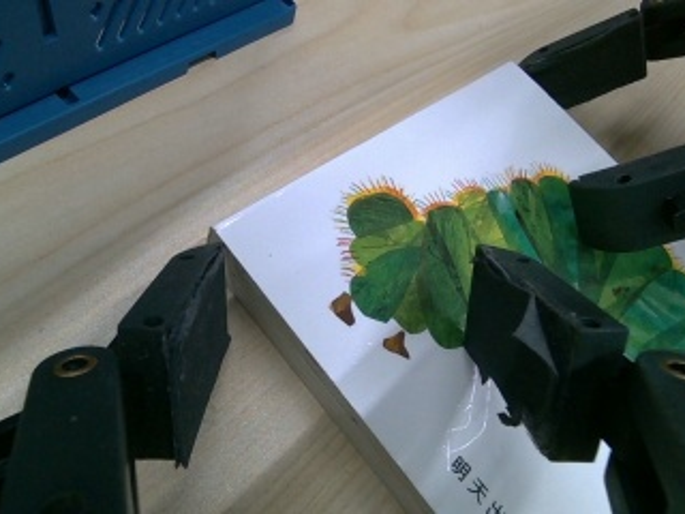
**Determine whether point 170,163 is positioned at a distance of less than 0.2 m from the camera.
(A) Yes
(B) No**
A

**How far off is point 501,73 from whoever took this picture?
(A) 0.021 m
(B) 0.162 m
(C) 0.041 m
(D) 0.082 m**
B

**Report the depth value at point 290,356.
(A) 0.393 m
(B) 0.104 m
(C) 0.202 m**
B

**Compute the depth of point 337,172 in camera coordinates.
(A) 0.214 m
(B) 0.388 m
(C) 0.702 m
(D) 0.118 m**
D

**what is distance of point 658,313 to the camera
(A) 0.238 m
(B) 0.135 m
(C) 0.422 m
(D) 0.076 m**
B

